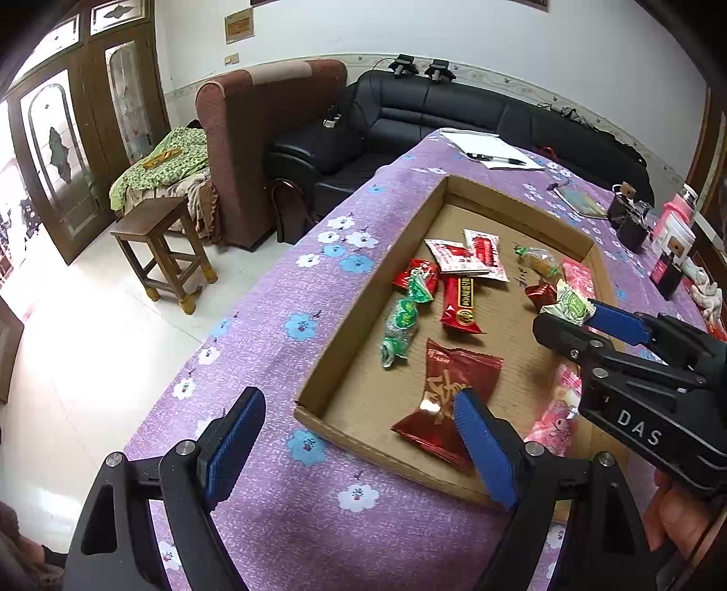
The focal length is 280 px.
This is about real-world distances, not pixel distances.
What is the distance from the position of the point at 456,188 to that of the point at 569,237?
0.150 meters

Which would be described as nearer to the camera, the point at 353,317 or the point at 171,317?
the point at 353,317

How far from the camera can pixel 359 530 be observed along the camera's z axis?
0.375 ft

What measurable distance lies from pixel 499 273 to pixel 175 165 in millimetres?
1893

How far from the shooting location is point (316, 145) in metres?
1.058

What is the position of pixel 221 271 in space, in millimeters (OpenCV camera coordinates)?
(-706, -217, 1302)

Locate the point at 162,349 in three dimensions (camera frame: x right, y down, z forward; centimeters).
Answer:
(-88.4, 16.2, 102.4)

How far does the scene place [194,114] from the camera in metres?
1.834

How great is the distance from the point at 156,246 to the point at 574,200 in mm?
1260

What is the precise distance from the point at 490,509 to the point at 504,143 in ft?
2.334

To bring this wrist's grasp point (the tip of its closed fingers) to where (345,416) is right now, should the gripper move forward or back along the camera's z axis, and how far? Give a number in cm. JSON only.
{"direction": "forward", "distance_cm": 2.4}

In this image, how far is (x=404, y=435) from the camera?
0.135 meters

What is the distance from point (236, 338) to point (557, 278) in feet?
0.993

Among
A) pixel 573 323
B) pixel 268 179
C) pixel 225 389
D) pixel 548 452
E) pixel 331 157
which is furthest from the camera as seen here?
pixel 268 179

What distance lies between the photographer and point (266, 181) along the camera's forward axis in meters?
1.183

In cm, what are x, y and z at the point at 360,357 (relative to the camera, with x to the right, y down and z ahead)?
(0.1, 2.9, 18.0)

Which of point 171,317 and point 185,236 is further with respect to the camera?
point 185,236

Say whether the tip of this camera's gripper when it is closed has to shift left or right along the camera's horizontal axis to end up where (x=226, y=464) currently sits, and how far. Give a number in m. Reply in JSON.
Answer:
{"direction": "left", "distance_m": 0.041}

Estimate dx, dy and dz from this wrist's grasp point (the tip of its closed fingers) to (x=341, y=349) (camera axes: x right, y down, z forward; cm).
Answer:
(-1.0, -1.4, 2.7)

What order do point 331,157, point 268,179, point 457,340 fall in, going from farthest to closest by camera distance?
1. point 268,179
2. point 331,157
3. point 457,340

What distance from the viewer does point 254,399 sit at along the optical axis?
4.00 inches

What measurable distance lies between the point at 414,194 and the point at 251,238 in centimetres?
121.2

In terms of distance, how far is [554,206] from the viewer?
0.351 metres

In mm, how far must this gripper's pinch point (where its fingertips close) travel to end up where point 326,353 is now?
25

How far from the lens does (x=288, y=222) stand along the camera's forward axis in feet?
4.341

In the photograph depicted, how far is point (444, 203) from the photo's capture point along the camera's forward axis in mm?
306

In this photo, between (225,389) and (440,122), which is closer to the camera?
(225,389)
